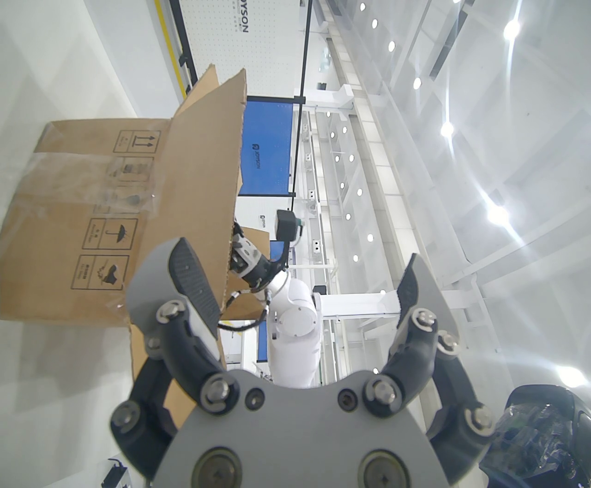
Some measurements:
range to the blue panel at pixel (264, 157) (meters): 2.83
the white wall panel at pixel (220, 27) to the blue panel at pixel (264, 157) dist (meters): 1.32
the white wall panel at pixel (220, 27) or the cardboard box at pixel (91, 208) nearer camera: cardboard box
